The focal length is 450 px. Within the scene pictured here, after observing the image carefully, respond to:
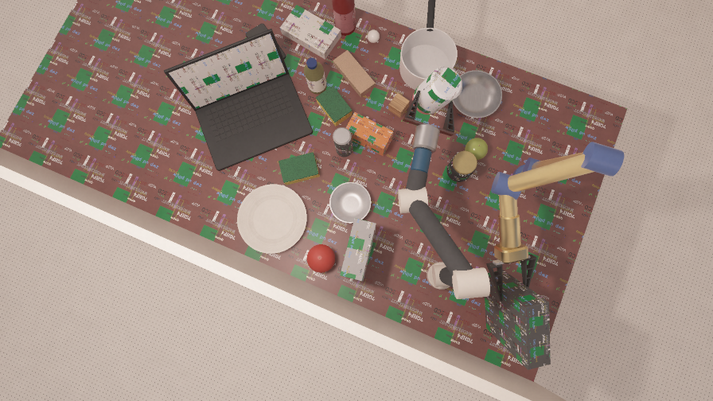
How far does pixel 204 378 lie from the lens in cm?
190.9

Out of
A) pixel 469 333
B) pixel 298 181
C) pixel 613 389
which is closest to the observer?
pixel 469 333

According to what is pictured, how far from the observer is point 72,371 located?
6.325ft

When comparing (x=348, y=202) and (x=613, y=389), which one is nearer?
(x=348, y=202)

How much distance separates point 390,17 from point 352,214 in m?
1.235

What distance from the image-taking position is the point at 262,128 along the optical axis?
143.3 centimetres

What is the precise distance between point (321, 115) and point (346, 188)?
0.840 ft

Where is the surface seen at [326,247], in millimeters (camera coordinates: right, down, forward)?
(-86, 137, 1312)

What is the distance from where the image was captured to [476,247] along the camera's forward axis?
4.465 ft

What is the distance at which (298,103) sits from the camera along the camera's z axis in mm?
1446

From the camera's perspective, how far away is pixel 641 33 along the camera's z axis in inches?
84.09

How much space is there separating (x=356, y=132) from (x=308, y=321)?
0.947m

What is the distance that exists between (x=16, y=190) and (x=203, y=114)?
4.138 ft

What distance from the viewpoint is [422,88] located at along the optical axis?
1132 millimetres

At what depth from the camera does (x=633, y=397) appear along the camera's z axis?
1.851 m

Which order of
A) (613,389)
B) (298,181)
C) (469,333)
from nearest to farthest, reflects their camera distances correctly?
(469,333) → (298,181) → (613,389)

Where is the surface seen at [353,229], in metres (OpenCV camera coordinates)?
(-0.007, 0.075, 1.172)

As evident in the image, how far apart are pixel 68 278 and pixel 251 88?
4.224 ft

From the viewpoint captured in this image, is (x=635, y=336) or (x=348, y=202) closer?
(x=348, y=202)

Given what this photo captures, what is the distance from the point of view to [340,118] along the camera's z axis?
1.405 m

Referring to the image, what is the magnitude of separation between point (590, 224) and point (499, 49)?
90.1cm

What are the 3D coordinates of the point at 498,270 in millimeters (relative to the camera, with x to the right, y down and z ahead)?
(343, 168, 1097)

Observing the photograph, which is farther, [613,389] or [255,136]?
[613,389]
